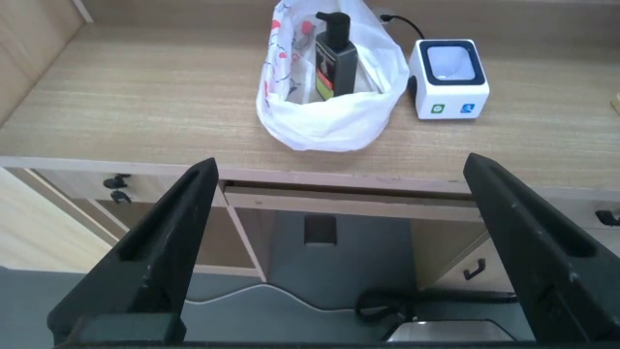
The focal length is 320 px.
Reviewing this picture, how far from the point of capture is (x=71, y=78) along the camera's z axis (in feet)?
1.672

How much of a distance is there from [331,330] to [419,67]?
30.82 inches

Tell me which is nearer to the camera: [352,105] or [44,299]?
[352,105]

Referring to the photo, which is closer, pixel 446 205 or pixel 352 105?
pixel 352 105

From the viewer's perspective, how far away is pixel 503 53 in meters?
0.569

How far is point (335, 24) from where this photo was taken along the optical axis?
1.261 ft

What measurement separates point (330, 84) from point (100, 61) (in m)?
0.400

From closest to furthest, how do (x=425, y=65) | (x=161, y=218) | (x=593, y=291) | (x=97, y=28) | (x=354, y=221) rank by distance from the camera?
(x=593, y=291) → (x=161, y=218) → (x=425, y=65) → (x=97, y=28) → (x=354, y=221)

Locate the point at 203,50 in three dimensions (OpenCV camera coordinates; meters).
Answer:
(-0.184, -0.225, 0.553)

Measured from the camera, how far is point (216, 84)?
0.505 metres

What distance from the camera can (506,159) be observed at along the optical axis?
438 mm

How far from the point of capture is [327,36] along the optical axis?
404mm

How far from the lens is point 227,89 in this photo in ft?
1.640

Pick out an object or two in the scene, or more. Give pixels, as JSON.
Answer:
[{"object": "bag", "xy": [325, 98]}]

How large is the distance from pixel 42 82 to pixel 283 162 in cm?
42.1

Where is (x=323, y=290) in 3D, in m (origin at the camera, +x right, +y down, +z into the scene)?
(0.042, 0.346, 0.999)

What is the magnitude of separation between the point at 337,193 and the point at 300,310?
1.969 feet

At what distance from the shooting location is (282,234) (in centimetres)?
110.1
